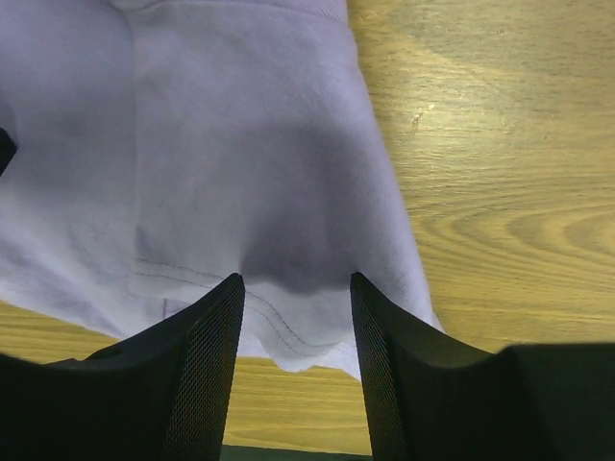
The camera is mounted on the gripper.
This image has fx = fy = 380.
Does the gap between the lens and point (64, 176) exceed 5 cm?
Yep.
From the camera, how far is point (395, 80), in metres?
Its depth is about 0.113 m.
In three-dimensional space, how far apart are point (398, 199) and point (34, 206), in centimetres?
I get 13.1 cm.
